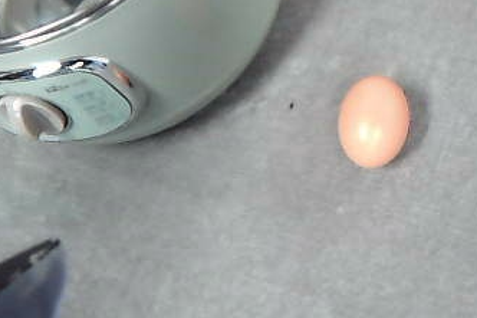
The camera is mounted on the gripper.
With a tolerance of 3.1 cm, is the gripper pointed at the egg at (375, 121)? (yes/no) no
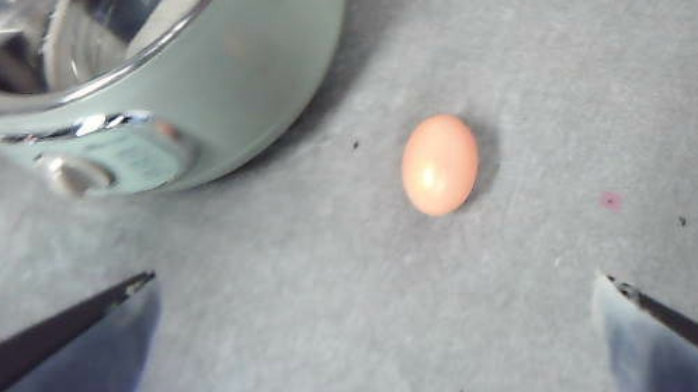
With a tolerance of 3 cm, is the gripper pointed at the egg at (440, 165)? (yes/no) no
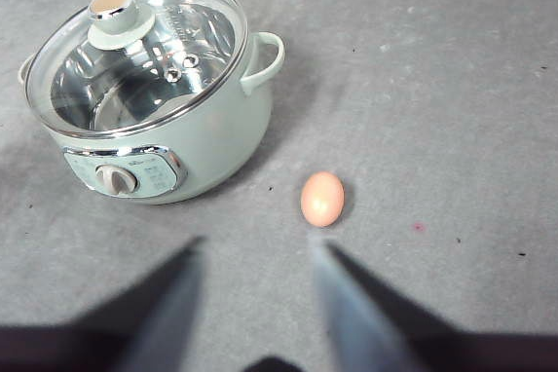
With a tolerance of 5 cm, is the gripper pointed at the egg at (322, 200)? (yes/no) no
